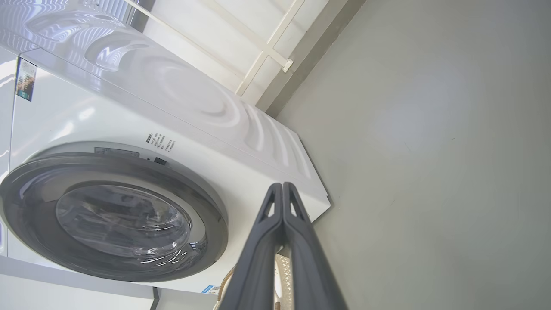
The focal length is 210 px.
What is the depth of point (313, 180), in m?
0.603
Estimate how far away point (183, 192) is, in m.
0.400
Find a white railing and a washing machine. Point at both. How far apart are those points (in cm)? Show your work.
White railing: pixel (264, 45), depth ≈ 99.7 cm
Washing machine: pixel (144, 159), depth ≈ 37.0 cm
Difference in the image plane ≈ 56.1 cm
Depth difference = 99.7 - 37.0 = 62.7 cm
Distance = sqrt(difference in the image plane^2 + depth difference^2) = sqrt(56.1^2 + 62.7^2) = 84.1 cm
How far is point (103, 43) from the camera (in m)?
0.422
